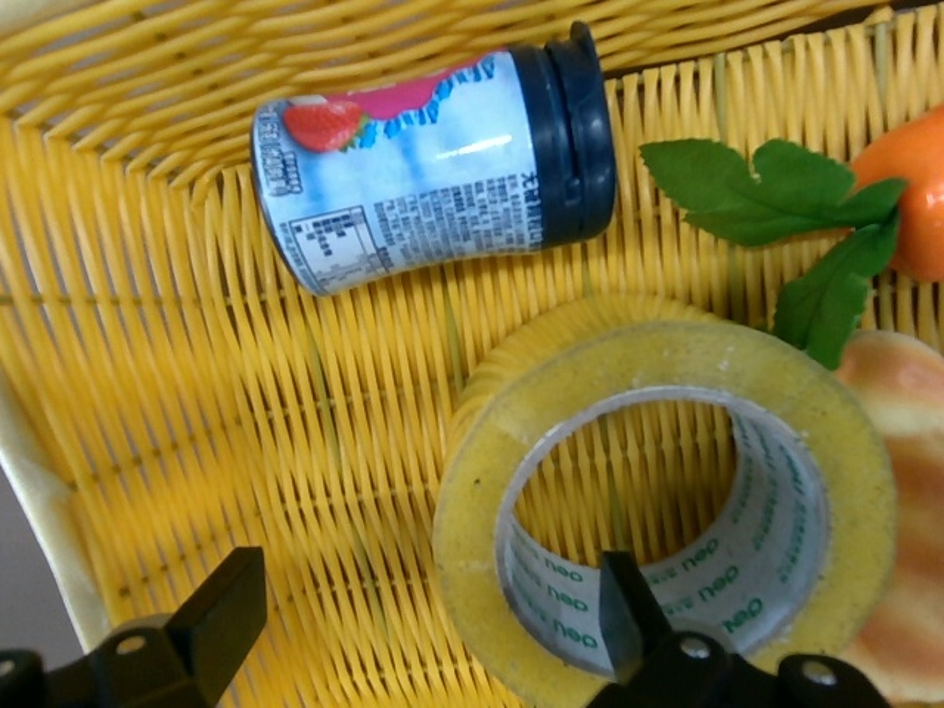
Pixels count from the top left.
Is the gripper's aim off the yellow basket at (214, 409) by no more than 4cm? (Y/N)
N.

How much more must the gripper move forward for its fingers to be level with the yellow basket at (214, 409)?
Roughly 2.3cm ahead of the tips.

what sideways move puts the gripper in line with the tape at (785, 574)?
That's 9.3cm right.

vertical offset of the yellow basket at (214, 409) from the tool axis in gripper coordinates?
The gripper should go 4.1cm up.

